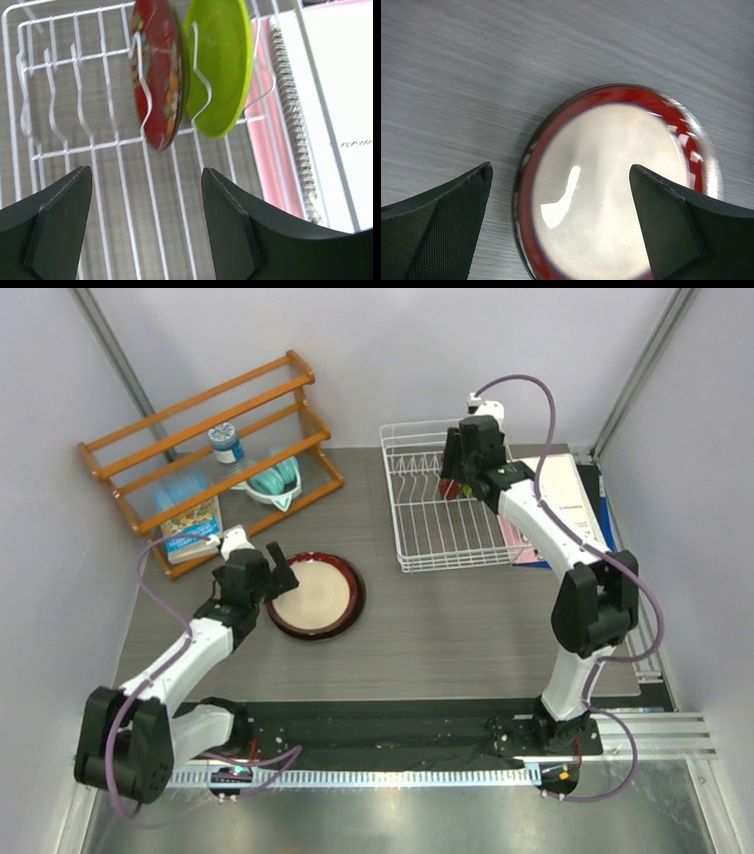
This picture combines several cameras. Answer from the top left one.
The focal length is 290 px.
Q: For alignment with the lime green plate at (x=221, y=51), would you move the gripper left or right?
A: right
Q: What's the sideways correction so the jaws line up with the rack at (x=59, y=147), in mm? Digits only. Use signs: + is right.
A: -109
